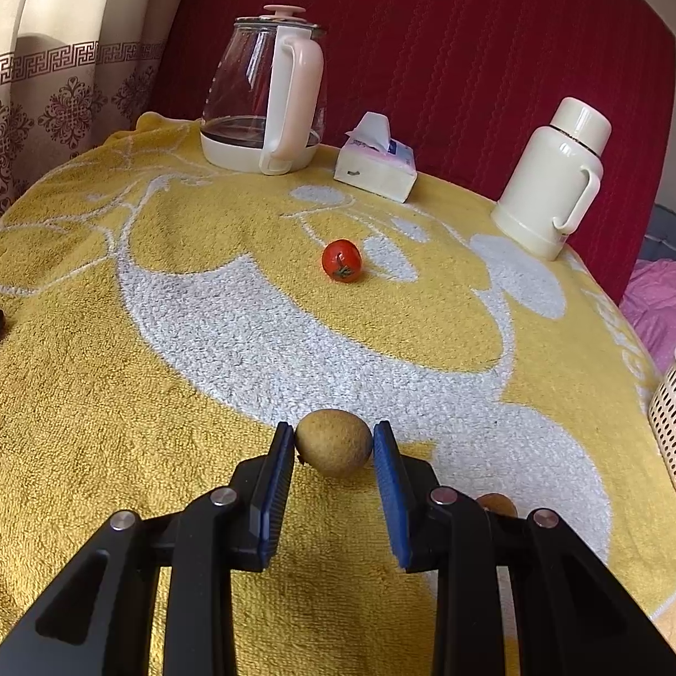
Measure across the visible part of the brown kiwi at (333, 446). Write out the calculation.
Real span ≈ 2.5 cm
Endpoints: (333, 409), (333, 477)
Span in pixels = 477 - 409 = 68 px
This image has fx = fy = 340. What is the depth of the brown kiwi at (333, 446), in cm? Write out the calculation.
Depth = focal length × real span / span in pixels = 340 × 2.5 / 68 = 12.5 cm
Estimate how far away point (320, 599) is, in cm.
9.8
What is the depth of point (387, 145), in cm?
38.0
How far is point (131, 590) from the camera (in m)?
0.048
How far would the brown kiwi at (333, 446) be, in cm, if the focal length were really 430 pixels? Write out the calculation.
Depth = focal length × real span / span in pixels = 430 × 2.5 / 68 = 15.8 cm
